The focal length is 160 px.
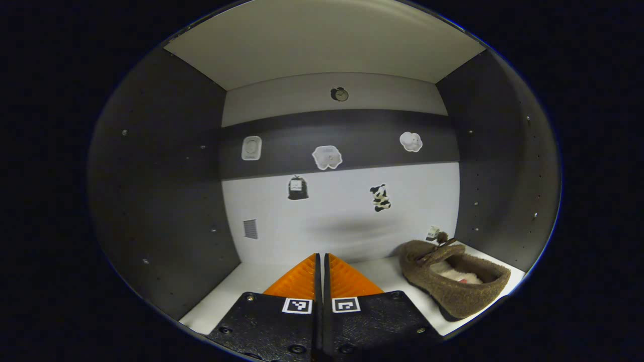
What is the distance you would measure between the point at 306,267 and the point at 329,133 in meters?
0.210

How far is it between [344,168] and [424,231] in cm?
21.2

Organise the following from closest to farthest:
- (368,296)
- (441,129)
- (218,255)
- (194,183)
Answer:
(368,296), (194,183), (218,255), (441,129)

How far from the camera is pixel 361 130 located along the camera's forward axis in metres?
0.240

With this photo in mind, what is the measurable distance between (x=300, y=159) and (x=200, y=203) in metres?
0.177

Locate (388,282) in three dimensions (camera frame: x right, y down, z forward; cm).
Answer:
(10.4, 17.6, 18.8)

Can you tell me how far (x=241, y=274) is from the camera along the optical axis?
0.736 ft

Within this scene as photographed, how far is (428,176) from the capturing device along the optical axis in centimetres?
24.6

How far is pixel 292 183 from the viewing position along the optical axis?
248 mm

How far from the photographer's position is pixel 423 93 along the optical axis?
23.1cm

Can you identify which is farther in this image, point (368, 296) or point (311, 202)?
point (311, 202)

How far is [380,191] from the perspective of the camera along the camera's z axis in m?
0.249

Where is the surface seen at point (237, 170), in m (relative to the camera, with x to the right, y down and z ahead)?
(-0.143, -0.023, 0.246)

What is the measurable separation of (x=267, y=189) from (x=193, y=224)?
13.7 centimetres

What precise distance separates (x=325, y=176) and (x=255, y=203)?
127mm

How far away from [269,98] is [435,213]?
0.393m

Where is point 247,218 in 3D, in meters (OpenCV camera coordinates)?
(-0.130, 0.072, 0.254)

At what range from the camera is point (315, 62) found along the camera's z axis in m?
0.203

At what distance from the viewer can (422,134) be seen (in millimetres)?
239

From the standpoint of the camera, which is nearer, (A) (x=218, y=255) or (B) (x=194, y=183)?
(B) (x=194, y=183)

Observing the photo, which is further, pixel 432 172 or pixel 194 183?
pixel 432 172

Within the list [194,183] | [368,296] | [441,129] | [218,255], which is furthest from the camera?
[441,129]

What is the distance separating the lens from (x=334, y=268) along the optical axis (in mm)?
111
